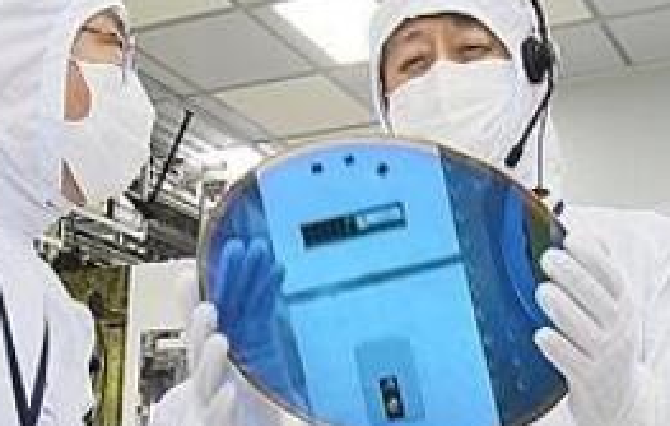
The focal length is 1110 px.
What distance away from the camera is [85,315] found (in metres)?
1.59

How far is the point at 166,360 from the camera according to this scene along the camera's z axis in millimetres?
4585

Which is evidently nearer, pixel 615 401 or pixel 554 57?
pixel 615 401

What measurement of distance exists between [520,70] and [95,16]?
0.58 m

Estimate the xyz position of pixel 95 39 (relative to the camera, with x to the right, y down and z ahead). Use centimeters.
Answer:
(-32, -23, 158)

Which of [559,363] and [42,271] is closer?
[559,363]

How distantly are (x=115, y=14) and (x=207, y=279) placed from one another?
0.63m

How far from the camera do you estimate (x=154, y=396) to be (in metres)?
4.56

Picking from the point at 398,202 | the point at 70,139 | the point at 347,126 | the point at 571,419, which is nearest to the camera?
the point at 398,202

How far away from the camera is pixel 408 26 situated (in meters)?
1.57

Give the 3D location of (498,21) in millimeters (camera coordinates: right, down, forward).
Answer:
(222, -257, 1515)

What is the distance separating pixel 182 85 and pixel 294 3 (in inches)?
40.9

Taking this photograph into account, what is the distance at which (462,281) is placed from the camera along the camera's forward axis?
40.0 inches

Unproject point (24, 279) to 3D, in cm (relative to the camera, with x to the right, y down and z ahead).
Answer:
(-38, 8, 140)

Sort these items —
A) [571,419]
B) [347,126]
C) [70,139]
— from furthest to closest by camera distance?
[347,126] > [70,139] > [571,419]

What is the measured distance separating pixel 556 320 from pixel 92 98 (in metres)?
0.78

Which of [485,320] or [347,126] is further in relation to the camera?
[347,126]

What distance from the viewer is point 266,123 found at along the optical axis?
19.1 feet

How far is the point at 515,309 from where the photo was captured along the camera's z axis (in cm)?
106

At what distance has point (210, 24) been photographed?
4.78 metres

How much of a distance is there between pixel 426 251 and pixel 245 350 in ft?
0.78

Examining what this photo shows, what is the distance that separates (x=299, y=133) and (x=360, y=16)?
1.34 meters

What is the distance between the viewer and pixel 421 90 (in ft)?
4.82
